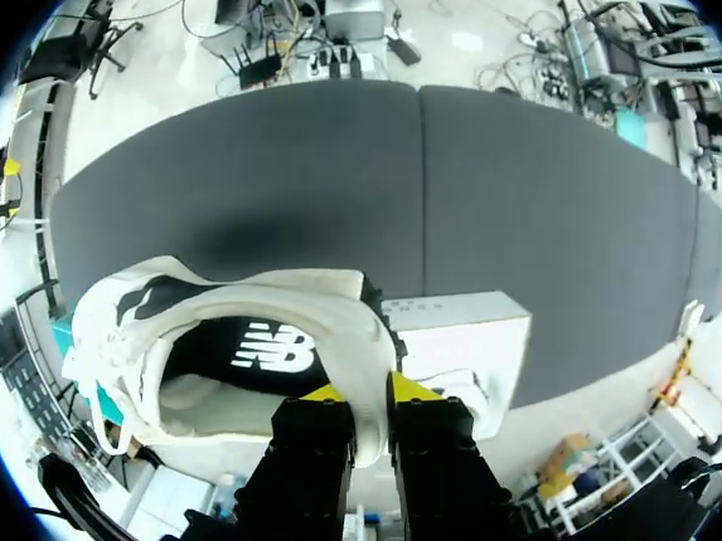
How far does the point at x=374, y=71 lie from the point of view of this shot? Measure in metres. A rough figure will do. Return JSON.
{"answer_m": 0.86}
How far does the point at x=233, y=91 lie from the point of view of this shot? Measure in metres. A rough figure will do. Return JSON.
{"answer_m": 0.90}
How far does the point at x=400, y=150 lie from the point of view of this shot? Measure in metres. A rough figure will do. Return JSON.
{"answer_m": 0.38}
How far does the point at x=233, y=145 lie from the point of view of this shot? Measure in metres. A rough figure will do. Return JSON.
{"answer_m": 0.38}
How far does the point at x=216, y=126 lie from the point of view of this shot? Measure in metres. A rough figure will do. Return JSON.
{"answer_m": 0.37}
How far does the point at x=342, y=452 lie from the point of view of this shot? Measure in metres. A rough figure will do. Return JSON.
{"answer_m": 0.07}
